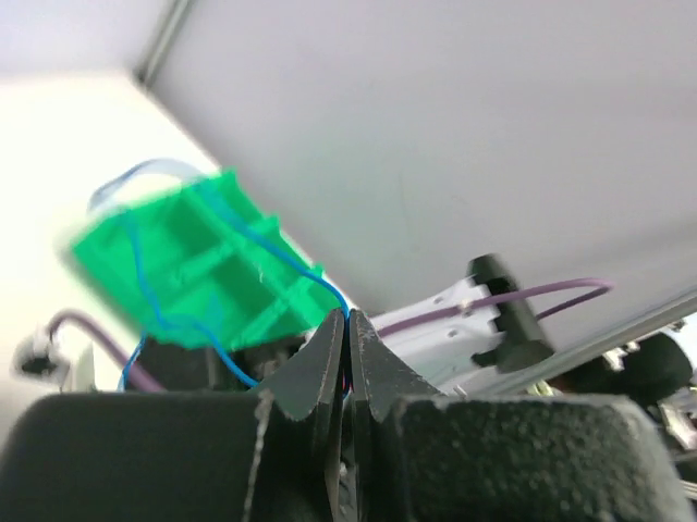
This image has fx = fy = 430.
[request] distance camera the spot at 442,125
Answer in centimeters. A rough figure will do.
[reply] 76 centimeters
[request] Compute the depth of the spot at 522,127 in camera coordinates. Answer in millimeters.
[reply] 719 millimeters
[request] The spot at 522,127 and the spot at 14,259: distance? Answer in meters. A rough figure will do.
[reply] 0.77 meters
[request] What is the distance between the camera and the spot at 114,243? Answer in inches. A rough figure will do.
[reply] 24 inches
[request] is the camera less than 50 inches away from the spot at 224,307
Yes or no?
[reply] Yes
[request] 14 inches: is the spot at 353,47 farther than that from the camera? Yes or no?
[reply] Yes
